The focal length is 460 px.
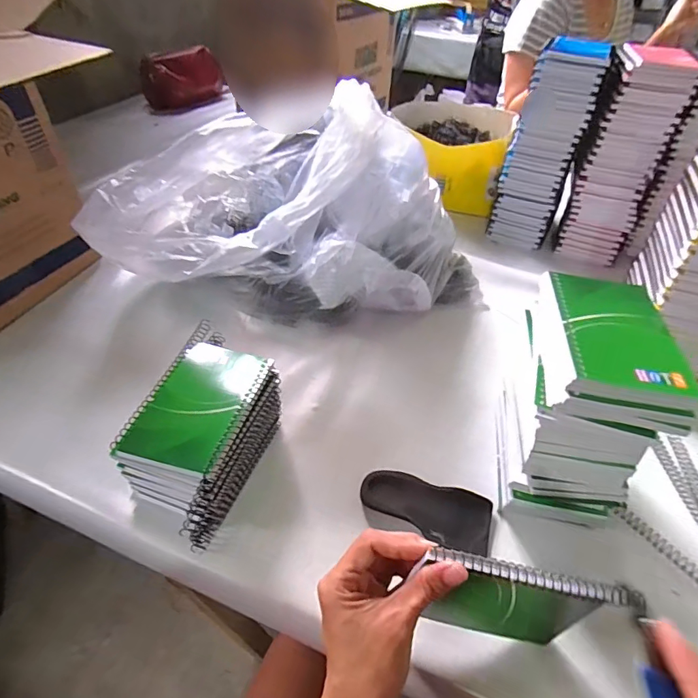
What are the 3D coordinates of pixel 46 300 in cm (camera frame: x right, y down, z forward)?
(-41.1, -6.6, 62.1)

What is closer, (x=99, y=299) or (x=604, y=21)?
(x=99, y=299)

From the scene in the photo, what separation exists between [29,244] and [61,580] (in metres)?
0.879

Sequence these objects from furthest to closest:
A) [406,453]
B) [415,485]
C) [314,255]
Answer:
[314,255] > [406,453] > [415,485]

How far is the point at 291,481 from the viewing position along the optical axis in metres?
0.445

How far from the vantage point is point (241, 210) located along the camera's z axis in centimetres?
67.0

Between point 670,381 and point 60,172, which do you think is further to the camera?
point 60,172

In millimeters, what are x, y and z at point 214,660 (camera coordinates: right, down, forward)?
(-300, 693, 1017)

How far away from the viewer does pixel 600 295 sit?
369 mm

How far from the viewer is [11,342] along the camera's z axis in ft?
1.865

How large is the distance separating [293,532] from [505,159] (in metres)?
0.635

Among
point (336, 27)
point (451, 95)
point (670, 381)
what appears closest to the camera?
point (670, 381)

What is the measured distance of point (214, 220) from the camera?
0.625m

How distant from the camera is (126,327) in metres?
0.603

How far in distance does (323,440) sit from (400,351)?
0.165 meters

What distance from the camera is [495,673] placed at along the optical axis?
34.9 centimetres

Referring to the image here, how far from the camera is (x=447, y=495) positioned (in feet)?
1.390

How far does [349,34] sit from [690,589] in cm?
106.4

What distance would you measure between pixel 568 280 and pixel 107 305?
0.569m

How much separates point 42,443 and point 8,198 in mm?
298

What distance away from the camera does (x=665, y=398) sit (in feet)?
0.979

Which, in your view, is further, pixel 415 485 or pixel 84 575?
pixel 84 575

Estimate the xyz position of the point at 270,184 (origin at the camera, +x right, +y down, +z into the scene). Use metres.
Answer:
(-0.115, -0.240, 0.667)
